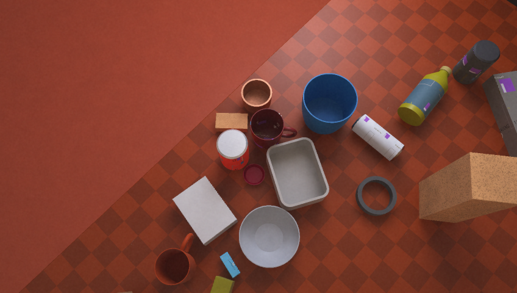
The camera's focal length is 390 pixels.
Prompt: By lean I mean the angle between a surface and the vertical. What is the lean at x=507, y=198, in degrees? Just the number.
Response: 90

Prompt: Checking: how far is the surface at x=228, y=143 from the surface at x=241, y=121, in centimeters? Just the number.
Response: 13

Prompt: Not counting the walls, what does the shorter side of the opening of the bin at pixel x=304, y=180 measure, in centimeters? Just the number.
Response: 11

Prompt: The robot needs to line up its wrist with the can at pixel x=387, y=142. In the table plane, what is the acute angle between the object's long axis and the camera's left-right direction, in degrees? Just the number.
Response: 43

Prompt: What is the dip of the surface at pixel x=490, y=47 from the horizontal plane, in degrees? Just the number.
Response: 0

